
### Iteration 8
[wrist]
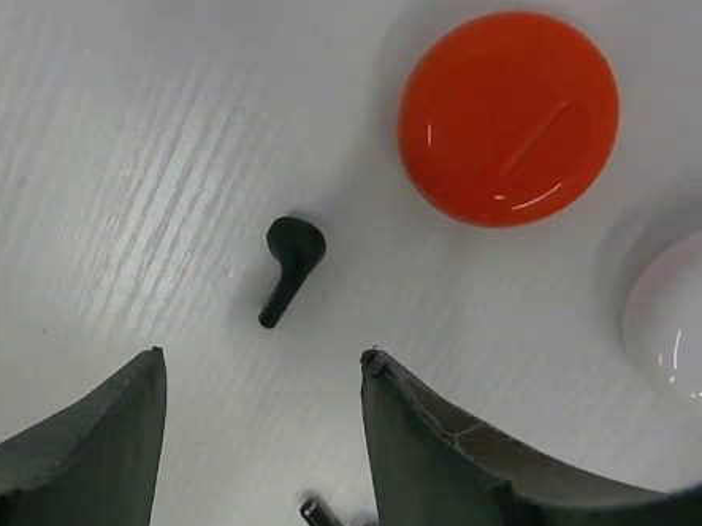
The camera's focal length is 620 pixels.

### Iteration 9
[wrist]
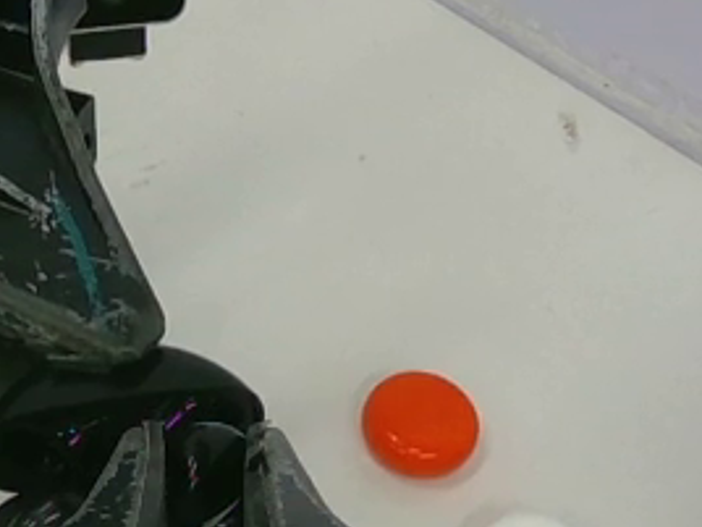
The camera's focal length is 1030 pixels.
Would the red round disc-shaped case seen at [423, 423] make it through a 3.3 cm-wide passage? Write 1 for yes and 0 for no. 0

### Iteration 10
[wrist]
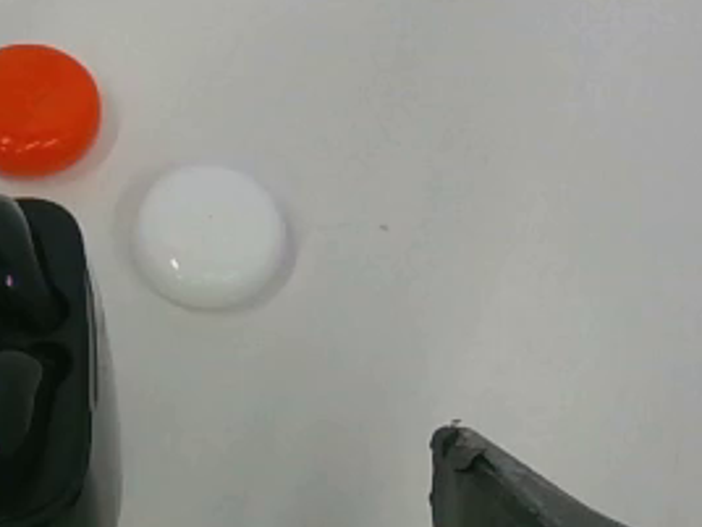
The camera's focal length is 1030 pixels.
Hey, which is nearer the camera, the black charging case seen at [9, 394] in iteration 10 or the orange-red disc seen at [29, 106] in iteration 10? black charging case
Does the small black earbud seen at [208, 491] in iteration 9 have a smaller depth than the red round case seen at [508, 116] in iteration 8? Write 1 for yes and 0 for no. 0
